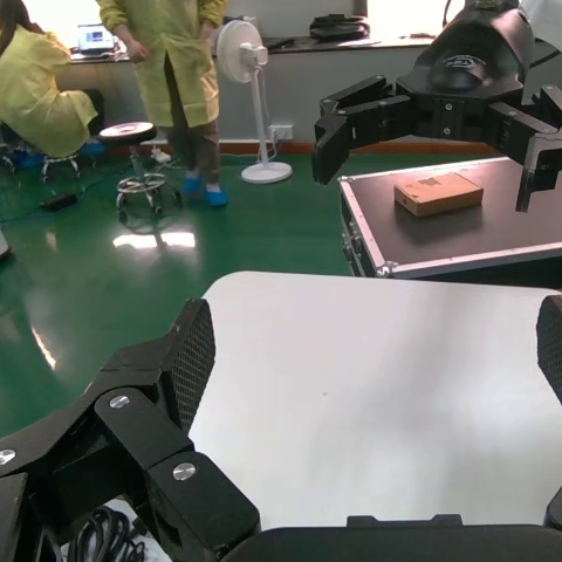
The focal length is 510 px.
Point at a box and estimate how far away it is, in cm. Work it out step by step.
Pixel: (432, 196)
Opposite edges: (398, 202), (478, 186)
Size in pixels = √((478 − 398)² + (202 − 186)²) = 82 px
Actual size ≈ 26.2 cm
Distance = focal length × actual size ÷ size in pixels = 510 × 26.2 ÷ 82 = 163.0 cm
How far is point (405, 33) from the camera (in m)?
3.558
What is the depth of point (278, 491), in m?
0.512
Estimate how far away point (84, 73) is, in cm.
366.5
